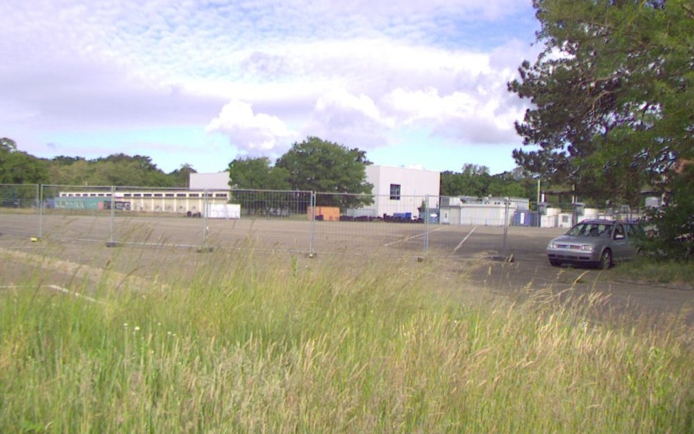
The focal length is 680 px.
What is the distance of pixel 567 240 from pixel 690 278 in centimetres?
467

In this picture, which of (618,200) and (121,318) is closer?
(121,318)

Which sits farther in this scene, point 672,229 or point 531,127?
point 531,127

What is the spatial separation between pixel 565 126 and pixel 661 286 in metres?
10.2

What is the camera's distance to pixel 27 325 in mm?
4966

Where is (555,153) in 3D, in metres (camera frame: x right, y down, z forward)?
(7.46, -2.17, 25.03)

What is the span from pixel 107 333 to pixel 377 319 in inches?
83.2

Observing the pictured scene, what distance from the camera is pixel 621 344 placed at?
6548 mm

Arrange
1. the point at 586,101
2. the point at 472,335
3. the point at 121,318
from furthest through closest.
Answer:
1. the point at 586,101
2. the point at 472,335
3. the point at 121,318

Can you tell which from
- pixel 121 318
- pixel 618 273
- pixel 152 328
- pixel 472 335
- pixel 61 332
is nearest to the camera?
pixel 61 332

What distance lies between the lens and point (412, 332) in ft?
20.9

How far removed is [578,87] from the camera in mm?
27118

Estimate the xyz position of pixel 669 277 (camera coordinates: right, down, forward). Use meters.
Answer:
(7.62, 1.39, 16.68)

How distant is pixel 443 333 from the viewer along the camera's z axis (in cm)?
647

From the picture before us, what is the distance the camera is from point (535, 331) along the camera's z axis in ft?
21.3

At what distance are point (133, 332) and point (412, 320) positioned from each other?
2.29m

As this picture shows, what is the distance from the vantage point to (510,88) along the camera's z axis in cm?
2645

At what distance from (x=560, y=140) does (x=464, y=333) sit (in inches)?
811

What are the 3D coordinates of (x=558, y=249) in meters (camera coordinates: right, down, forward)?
(6.33, 0.93, 20.97)

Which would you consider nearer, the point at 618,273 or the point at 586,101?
the point at 618,273

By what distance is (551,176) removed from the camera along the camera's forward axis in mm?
24715

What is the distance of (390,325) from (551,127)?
68.7ft

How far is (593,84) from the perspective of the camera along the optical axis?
25.7 m
